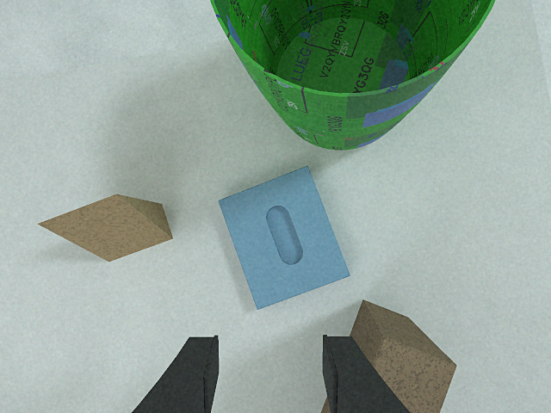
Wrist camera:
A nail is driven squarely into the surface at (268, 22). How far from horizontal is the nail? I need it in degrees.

5 degrees

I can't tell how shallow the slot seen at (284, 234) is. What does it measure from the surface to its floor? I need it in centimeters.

0.5cm

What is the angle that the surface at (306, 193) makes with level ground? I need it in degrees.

0 degrees

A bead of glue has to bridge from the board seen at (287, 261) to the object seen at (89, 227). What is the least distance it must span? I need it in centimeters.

3.4cm

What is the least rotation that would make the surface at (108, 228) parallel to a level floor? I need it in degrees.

69 degrees

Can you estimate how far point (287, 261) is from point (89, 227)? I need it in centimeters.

10.4cm

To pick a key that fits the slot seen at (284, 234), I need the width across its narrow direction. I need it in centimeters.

1.3cm

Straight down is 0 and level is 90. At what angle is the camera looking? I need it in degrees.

8 degrees

